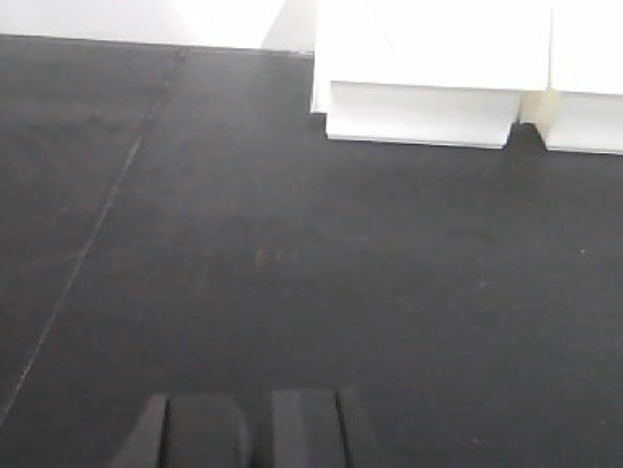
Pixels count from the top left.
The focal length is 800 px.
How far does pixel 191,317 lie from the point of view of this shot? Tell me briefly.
39.1 centimeters from the camera.
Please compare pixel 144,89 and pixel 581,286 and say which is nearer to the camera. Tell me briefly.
Pixel 581,286, by the look of it.
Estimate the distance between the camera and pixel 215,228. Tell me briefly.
About 46.7 centimeters.
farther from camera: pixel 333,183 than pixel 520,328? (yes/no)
yes
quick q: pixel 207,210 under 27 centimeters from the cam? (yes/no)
no
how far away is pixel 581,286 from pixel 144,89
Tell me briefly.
Just about 38.2 centimeters.
